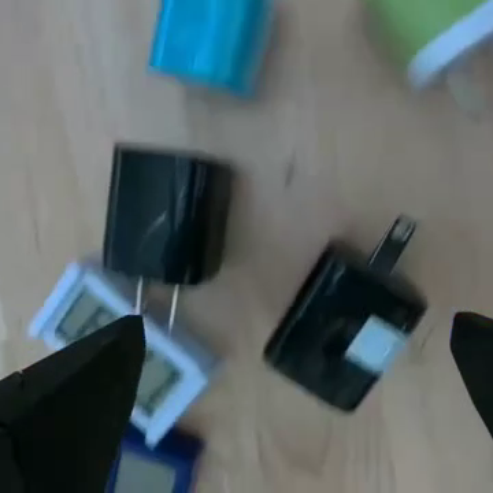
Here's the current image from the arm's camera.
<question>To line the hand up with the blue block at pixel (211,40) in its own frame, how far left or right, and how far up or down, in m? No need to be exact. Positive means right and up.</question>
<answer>[-0.02, 0.07]</answer>
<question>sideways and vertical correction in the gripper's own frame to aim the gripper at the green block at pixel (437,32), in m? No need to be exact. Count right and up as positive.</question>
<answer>[0.04, 0.07]</answer>
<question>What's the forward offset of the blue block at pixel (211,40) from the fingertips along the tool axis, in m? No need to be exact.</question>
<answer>0.04</answer>
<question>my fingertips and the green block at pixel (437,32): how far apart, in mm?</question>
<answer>83</answer>
